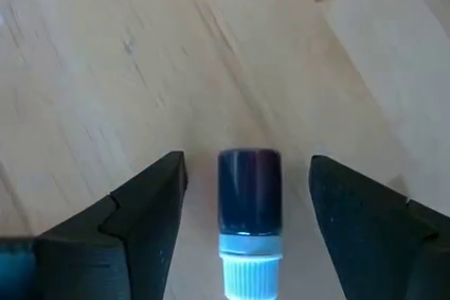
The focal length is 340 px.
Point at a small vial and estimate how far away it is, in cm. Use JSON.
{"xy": [249, 166], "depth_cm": 9.7}
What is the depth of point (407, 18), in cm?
13.6
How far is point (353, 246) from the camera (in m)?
0.08
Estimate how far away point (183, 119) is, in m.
0.11
